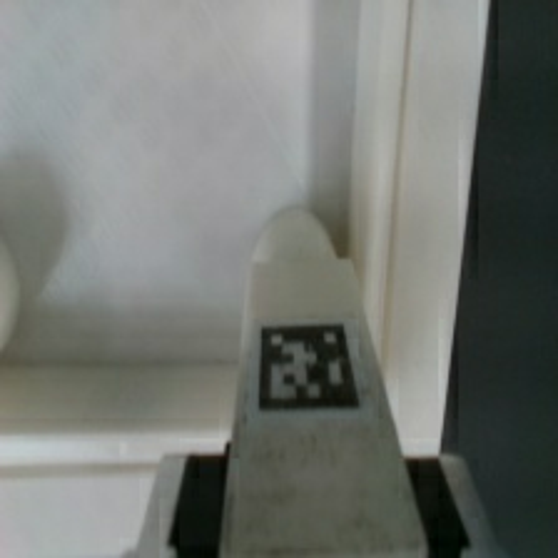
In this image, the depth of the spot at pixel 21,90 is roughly 0.124 m.
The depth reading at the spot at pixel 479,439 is 0.165 m.
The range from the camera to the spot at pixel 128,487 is 0.131 m.
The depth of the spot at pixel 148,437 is 0.129 m.
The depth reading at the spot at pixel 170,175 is 0.132 m.
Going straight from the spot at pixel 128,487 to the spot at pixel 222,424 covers 0.033 m.
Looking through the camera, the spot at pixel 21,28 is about 0.120 m away.
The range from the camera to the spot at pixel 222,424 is 0.132 m.
